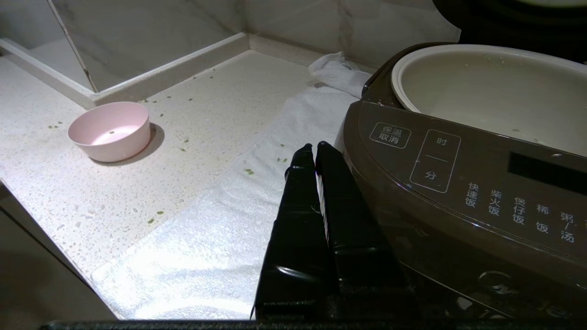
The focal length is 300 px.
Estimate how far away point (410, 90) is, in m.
0.341
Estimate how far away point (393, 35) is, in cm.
57.8
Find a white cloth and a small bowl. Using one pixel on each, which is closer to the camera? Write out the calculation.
White cloth: pixel (184, 276), depth: about 33.4 cm
Small bowl: pixel (108, 131), depth: about 53.3 cm
Compare the depths: 33.4 < 53.3
Answer: white cloth
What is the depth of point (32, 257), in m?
0.595
